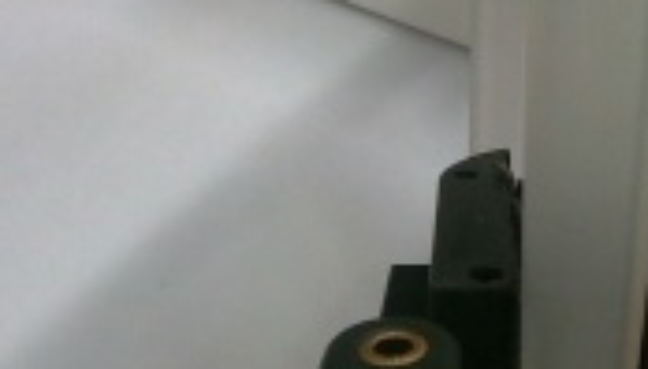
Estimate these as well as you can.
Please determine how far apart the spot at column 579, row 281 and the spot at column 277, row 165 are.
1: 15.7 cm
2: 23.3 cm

2

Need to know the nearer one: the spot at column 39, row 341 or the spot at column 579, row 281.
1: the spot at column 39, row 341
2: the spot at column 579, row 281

2

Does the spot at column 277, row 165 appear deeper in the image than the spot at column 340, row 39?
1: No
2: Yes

1

